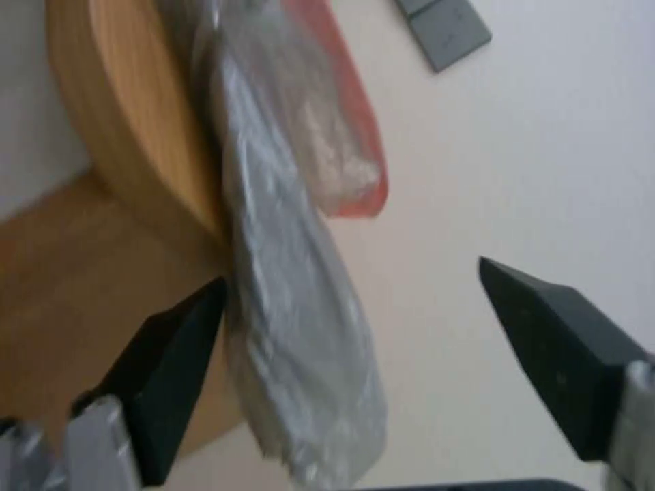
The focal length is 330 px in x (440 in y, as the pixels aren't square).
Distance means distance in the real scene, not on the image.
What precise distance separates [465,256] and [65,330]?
1.252ft

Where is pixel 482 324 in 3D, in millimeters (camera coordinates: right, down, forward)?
(176, 66, 376)

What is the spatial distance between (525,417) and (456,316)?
0.10m

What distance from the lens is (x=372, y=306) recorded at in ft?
1.33

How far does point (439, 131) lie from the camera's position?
0.45m

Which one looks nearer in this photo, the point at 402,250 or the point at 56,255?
the point at 56,255

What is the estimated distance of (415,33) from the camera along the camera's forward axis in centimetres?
49.5

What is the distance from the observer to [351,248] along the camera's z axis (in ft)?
1.41

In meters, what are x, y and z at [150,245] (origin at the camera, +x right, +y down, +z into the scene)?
(-0.064, 0.000, 0.119)

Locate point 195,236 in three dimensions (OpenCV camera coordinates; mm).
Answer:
(-47, -3, 117)

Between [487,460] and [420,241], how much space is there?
7.61 inches

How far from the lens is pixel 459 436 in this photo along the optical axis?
0.35 metres

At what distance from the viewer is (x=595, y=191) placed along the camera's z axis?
390mm

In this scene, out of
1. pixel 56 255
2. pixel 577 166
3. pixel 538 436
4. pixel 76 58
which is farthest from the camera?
pixel 577 166

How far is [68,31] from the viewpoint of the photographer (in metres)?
0.08

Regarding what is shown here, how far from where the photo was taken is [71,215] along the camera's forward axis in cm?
10.1

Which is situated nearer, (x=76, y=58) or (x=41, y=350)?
(x=76, y=58)

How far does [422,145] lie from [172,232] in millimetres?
396

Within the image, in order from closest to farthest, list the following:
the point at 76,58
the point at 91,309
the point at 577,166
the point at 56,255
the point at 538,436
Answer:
the point at 76,58 → the point at 56,255 → the point at 91,309 → the point at 538,436 → the point at 577,166

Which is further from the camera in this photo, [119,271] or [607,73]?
[607,73]

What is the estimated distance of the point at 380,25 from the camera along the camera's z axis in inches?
20.33

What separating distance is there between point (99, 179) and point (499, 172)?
1.426 ft

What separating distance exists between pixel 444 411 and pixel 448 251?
0.14 m
